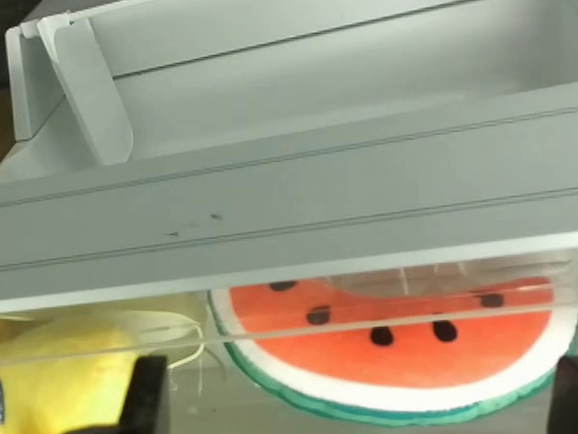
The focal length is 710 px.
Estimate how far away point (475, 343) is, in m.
0.252
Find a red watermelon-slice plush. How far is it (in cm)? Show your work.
Location: (399, 370)
Edges: (230, 354), (568, 349)
Span in pixels = sqrt((568 - 230)^2 + (354 - 349)^2) = 338 px
Real span ≈ 12.0 cm
Depth = focal length * real span / span in pixels = 710 * 12.0 / 338 = 25.2 cm
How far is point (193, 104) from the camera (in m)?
0.627
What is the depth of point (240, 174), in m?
0.266
